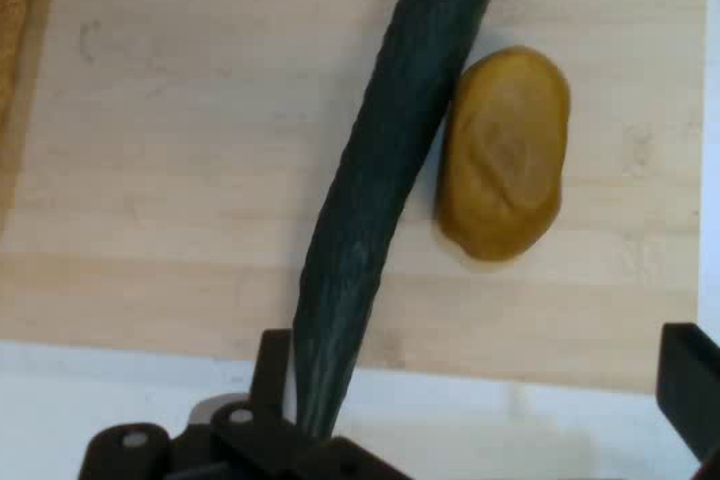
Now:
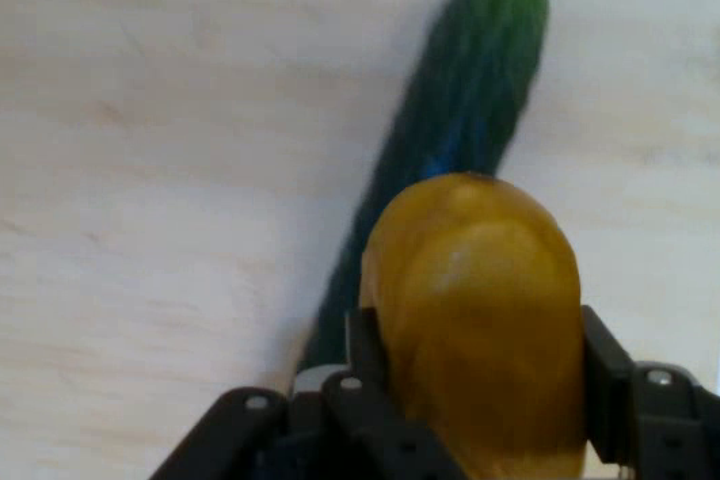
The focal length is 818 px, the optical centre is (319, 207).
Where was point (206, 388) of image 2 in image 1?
[313, 176]
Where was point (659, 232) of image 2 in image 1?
[653, 27]
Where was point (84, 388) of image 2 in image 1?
[220, 185]
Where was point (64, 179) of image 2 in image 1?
[197, 31]
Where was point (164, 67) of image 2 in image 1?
out of view
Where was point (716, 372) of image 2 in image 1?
[702, 125]
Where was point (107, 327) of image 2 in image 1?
[235, 138]
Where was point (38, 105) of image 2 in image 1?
out of view
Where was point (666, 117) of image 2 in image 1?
out of view
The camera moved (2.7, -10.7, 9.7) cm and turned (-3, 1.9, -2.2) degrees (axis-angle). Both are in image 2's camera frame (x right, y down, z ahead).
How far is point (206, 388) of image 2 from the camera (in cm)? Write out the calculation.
Same point in image 1: (313, 176)
Lens distortion: small
Corrected for the turn = (313, 176) rotated by (3, -1.9, 2.2) degrees = (288, 132)
Shift in y = 132 - 388 = -256 px
Pixels from centre = 132 - 207 = -75 px
Depth = (focal length * move down - pixels from centre * move ahead) / shift = (818 * (-10.7) - (-75) * 9.7) / (-256) = (-8752.6 - (-727.5)) / (-256) = -8025.1 / (-256) = 31.3 cm
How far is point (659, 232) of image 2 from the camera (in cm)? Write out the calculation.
Same point in image 1: (653, 27)
Lens distortion: small
Corrected for the turn = (653, 27) rotated by (3, -1.9, 2.2) degrees = (633, -3)
Shift in y = -3 - 232 = -235 px
Pixels from centre = -3 - 207 = -210 px
Depth = (focal length * move down - pixels from centre * move ahead) / shift = (818 * (-10.7) - (-210) * 9.7) / (-235) = (-8752.6 - (-2037)) / (-235) = -6715.6 / (-235) = 28.6 cm
